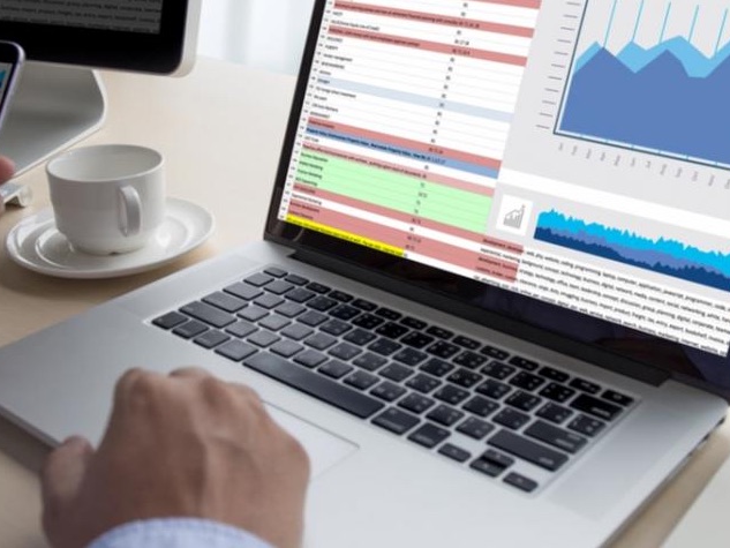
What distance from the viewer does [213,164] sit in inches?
41.6

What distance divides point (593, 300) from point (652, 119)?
125 millimetres

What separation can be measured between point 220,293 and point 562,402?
11.0 inches

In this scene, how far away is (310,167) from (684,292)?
316 mm

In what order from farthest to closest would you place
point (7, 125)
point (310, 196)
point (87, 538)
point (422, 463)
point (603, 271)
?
point (7, 125)
point (310, 196)
point (603, 271)
point (422, 463)
point (87, 538)

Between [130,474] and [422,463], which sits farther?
[422,463]

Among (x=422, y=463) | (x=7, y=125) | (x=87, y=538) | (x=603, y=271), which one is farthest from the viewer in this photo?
(x=7, y=125)

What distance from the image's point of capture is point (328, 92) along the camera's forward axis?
2.53 feet

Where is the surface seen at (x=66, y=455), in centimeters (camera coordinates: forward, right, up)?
(50, -15, -9)

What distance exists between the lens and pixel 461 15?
71cm

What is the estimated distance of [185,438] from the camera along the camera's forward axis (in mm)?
475

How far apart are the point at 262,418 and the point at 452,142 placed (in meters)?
0.29

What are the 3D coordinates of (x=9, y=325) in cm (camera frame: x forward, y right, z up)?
(74, -27, -4)

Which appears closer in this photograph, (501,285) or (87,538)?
(87,538)

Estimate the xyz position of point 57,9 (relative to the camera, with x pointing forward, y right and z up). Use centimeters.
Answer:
(85, -27, 23)

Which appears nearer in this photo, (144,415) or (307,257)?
(144,415)

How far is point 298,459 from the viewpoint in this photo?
487 mm

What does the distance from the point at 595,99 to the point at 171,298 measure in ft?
1.13

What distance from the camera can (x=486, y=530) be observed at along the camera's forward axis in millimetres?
490

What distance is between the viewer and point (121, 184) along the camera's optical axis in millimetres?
783

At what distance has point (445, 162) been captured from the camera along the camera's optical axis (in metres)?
0.71

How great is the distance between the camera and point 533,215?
67 cm

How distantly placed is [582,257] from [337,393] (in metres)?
0.19
